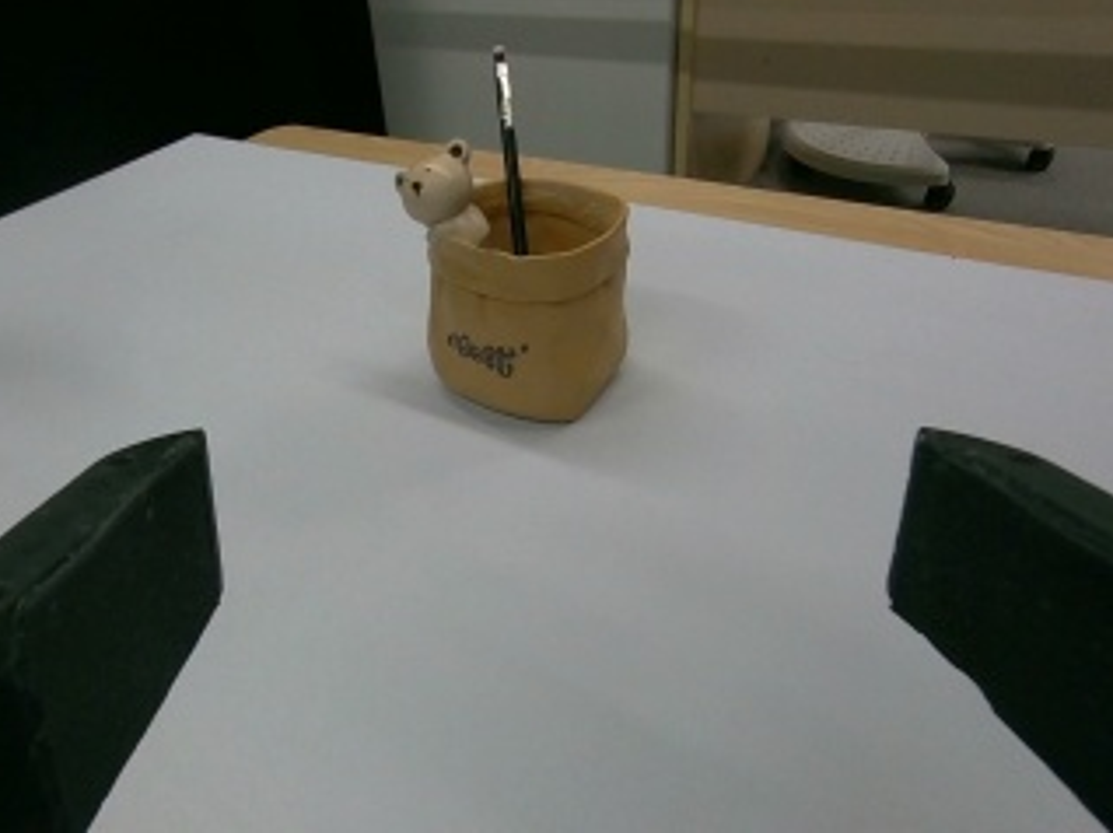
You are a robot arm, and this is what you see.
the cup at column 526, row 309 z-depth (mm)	278
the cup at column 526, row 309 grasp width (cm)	7
